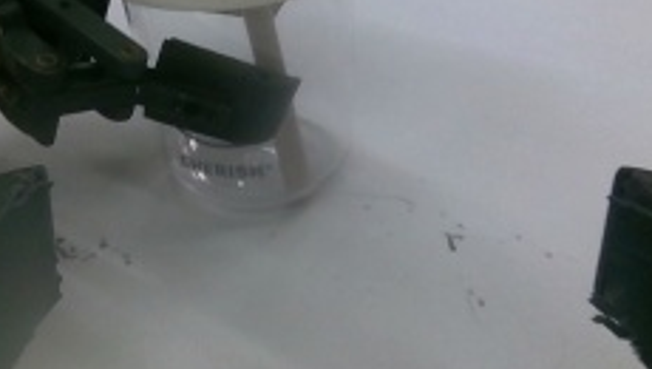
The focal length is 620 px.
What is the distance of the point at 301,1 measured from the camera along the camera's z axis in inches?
6.31

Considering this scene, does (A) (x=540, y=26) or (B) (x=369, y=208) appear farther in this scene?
(A) (x=540, y=26)

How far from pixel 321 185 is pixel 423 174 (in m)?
0.039

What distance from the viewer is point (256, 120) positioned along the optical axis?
0.546 ft

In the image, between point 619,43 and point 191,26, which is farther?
point 619,43

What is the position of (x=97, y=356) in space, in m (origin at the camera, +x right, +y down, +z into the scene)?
(-0.066, 0.049, 0.174)

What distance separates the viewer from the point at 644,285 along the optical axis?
89mm

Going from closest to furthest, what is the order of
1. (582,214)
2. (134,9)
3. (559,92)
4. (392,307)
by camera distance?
1. (134,9)
2. (392,307)
3. (582,214)
4. (559,92)

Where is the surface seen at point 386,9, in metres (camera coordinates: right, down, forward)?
(0.032, -0.093, 0.328)

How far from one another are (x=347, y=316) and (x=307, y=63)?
7.5 centimetres

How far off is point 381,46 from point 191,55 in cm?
16.1

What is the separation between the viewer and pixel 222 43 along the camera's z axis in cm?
16.3

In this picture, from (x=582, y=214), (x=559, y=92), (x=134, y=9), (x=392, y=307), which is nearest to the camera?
(x=134, y=9)

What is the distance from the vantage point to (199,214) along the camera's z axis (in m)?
0.216

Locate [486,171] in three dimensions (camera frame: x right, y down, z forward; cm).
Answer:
(5.8, -0.5, 23.2)

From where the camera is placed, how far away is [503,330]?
0.597ft

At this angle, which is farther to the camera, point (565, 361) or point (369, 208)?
point (369, 208)

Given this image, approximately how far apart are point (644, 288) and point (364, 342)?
100mm

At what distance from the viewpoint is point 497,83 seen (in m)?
0.274

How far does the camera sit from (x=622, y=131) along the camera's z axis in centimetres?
24.9

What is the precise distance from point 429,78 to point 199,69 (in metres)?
0.147

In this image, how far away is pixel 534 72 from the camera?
281 millimetres

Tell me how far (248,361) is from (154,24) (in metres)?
0.096
